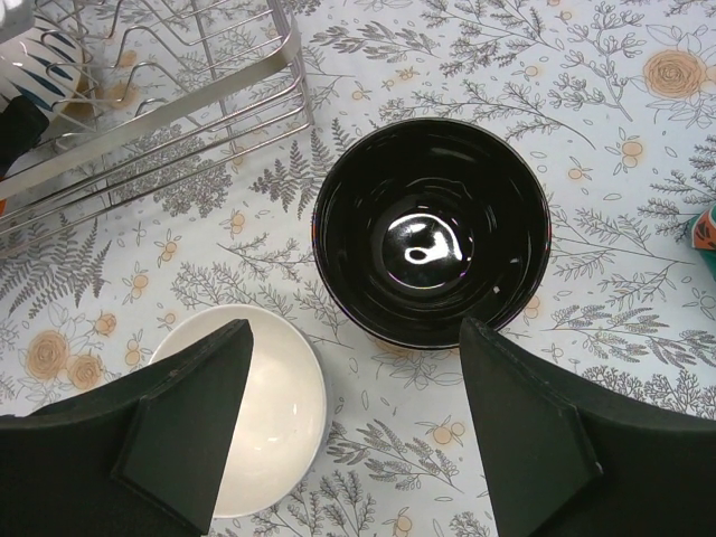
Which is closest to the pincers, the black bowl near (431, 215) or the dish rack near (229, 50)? The black bowl is closer.
